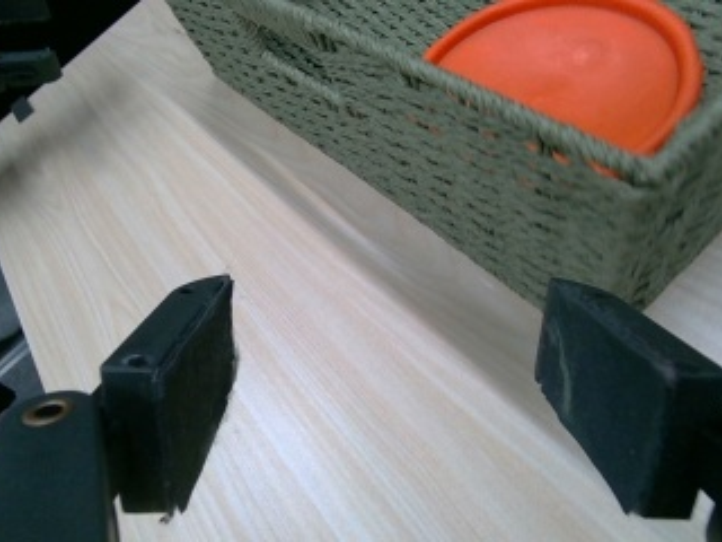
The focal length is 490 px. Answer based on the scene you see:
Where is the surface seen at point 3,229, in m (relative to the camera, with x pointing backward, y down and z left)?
(-0.433, -0.038, 0.329)

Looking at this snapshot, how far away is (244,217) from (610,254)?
23.7cm

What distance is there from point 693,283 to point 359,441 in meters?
0.164

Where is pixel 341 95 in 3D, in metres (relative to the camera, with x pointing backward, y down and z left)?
(-0.237, -0.084, 0.009)

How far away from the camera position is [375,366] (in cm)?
25.0

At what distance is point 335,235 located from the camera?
0.299 m

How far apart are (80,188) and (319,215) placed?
25.1cm

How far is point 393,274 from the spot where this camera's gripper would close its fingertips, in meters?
0.160

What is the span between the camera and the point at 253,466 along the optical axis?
0.807 ft

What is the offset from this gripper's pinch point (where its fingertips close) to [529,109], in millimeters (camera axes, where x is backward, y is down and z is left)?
(-33, -54, -46)

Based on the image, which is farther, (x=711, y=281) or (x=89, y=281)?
(x=89, y=281)

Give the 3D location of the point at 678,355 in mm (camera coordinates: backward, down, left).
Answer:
(-71, 12, -45)

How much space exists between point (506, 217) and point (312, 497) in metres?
0.154

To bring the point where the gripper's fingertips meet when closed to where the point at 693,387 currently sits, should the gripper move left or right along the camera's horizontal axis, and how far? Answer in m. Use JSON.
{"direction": "right", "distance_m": 0.041}

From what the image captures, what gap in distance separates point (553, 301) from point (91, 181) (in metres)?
0.434

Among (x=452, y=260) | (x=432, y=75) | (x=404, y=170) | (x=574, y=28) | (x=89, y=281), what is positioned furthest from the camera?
(x=89, y=281)

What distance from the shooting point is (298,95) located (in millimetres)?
288

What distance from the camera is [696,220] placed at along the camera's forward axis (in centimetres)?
17.7

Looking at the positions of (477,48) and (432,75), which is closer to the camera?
(432,75)

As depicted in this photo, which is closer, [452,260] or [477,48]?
[452,260]

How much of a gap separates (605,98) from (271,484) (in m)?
0.261

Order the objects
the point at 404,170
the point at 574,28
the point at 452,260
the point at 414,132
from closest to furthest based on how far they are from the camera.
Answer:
the point at 414,132 → the point at 404,170 → the point at 452,260 → the point at 574,28

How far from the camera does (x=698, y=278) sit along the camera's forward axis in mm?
219

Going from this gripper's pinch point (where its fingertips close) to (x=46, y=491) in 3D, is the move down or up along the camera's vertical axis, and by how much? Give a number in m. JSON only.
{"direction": "down", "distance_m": 0.017}

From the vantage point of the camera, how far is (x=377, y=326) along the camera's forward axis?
0.853 feet

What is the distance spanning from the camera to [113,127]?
1.472ft

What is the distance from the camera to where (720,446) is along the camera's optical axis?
0.216ft
